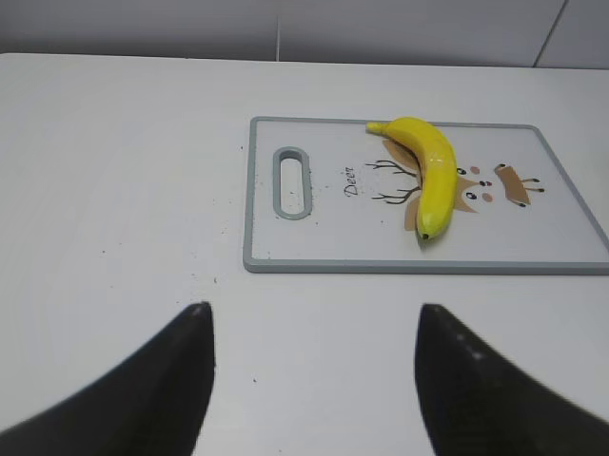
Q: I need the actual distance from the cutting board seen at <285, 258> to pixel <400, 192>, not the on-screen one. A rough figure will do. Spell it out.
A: Fifteen centimetres
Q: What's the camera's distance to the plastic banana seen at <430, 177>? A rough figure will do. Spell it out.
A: Forty-seven centimetres
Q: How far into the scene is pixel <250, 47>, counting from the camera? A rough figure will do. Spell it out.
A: Sixty-six centimetres
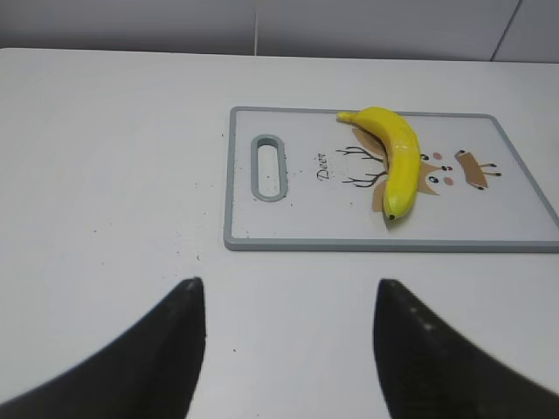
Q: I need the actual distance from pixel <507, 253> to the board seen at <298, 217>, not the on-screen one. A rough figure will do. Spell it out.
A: Twenty-two centimetres
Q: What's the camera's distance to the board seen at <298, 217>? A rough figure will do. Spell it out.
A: Forty-five centimetres
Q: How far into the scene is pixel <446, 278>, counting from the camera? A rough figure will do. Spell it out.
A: Forty-one centimetres
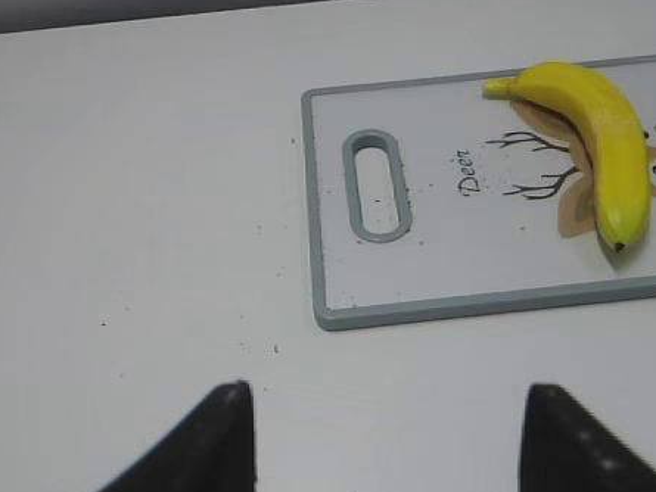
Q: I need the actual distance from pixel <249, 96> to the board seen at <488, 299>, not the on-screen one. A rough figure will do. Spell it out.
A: Twenty-six centimetres
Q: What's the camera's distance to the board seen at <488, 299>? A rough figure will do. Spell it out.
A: Forty-two centimetres
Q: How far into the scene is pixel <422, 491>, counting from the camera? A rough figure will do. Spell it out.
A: Thirty-five centimetres
